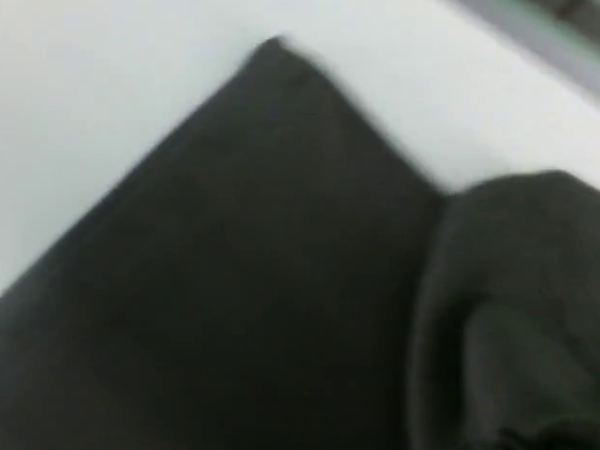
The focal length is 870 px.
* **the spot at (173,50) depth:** 26.2 centimetres.
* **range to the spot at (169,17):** 26.6 centimetres.
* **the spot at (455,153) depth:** 23.2 centimetres.
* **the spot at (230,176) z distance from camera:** 24.2 centimetres.
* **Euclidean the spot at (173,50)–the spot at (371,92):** 6.2 centimetres.
